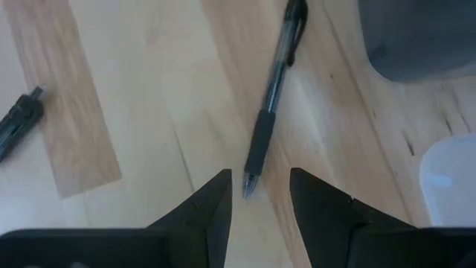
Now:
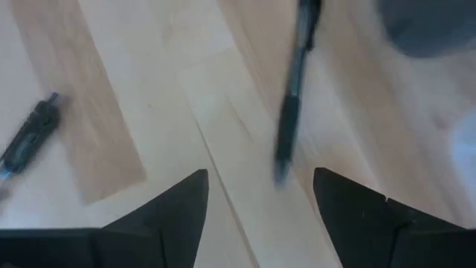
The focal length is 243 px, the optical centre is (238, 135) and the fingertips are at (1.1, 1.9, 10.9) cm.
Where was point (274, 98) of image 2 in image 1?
[251, 110]
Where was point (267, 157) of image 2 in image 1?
[238, 167]
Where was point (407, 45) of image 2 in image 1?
[385, 68]
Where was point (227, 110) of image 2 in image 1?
[204, 119]
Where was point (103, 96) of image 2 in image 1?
[86, 95]
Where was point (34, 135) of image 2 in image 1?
[15, 127]
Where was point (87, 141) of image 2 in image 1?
[67, 137]
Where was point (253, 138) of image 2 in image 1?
[227, 149]
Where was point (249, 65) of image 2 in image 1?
[230, 76]
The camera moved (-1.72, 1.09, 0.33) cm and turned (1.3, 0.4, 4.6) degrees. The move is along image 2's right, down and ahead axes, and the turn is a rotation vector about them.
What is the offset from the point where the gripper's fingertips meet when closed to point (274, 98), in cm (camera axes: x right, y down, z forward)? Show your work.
Match in image 1: (251, 110)
Lens distortion: small
With the camera's turn undone = (251, 110) rotated by (-1.3, -0.4, -4.6) degrees = (247, 115)
Shift in x = 247 - 274 = -27 px
Pixels from centre = 247 - 238 = 9 px
Depth = (focal length * move right - pixels from centre * move ahead) / shift = (243 * (-1.72) - 9 * 0.33) / (-27) = (-417.96 - 2.97) / (-27) = -420.93 / (-27) = 15.6 cm
Right of the camera = (x - centre x) * depth / focal length = (274 - 238) * 15.6 / 243 = 2.3 cm
Down from the camera = (y - centre y) * depth / focal length = (98 - 135) * 15.6 / 243 = -2.4 cm
From the fingertips = (right, down, depth) - fingertips = (2.3, -2.4, 15.6) - (1.1, 1.9, 10.9) = (1.2, -4.3, 4.7) cm
Is that point where the fingertips would close? no
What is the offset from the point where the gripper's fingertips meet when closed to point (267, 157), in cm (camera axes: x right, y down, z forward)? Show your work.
Match in image 1: (238, 167)
Lens distortion: small
With the camera's turn undone = (238, 167) rotated by (-1.3, -0.4, -4.6) degrees = (239, 173)
Shift in x = 239 - 267 = -28 px
Pixels from centre = 239 - 238 = 1 px
Depth = (focal length * move right - pixels from centre * move ahead) / shift = (243 * (-1.72) - 1 * 0.33) / (-28) = (-417.96 - 0.33) / (-28) = -418.29 / (-28) = 14.9 cm
Right of the camera = (x - centre x) * depth / focal length = (267 - 238) * 14.9 / 243 = 1.8 cm
Down from the camera = (y - centre y) * depth / focal length = (157 - 135) * 14.9 / 243 = 1.3 cm
From the fingertips = (right, down, depth) - fingertips = (1.8, 1.3, 14.9) - (1.1, 1.9, 10.9) = (0.7, -0.6, 4.0) cm
Is that point where the fingertips would close? no
